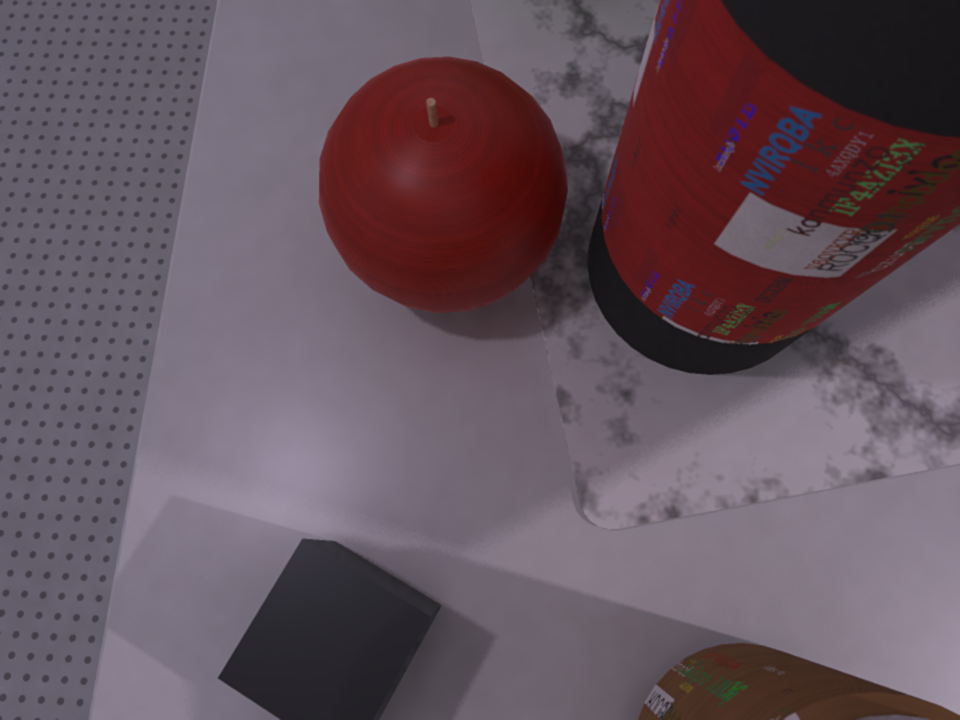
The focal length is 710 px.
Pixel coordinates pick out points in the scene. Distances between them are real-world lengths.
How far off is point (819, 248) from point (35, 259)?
42.58 inches

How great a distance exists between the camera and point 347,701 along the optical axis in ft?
0.65

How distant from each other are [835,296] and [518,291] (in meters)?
0.12

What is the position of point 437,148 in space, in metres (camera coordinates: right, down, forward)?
(-0.012, -0.061, 0.204)

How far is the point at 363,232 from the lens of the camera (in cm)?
21.4

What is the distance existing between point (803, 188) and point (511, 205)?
9.1cm

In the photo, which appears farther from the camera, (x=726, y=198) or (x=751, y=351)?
(x=751, y=351)

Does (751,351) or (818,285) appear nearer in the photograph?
(818,285)

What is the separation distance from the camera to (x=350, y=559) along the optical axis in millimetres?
226

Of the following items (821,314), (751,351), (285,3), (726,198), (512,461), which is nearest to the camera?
(726,198)

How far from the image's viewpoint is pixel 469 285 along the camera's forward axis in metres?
0.22

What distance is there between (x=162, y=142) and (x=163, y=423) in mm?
899

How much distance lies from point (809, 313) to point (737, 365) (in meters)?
0.06

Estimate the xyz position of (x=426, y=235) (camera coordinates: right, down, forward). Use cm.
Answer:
(-1.6, -3.6, 20.8)

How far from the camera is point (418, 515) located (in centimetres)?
25.4

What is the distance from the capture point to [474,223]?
20.7cm

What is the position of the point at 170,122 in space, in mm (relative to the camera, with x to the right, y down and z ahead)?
(-450, -345, 1034)

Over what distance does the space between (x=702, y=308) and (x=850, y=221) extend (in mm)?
65

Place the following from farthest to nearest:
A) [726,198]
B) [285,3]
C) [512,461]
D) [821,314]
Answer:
[285,3]
[512,461]
[821,314]
[726,198]

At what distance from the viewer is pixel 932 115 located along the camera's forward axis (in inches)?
4.33

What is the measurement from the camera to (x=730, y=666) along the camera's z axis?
0.20 meters

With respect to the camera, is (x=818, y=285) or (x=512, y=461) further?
(x=512, y=461)

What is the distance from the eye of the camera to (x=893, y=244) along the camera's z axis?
15.3 centimetres
